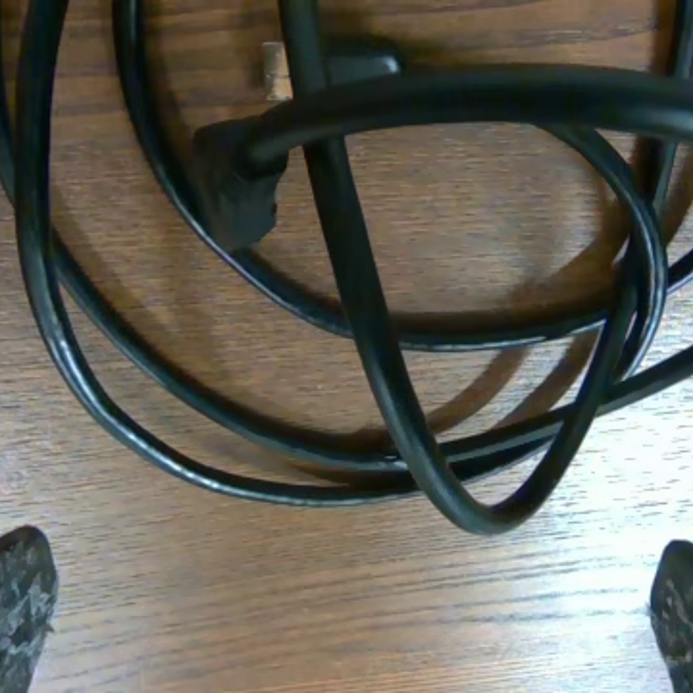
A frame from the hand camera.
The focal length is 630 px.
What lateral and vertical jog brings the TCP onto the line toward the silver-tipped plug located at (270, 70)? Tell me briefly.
Slide 20 mm left and 67 mm up.
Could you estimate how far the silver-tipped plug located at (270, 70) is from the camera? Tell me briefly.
Estimated at 131 mm.
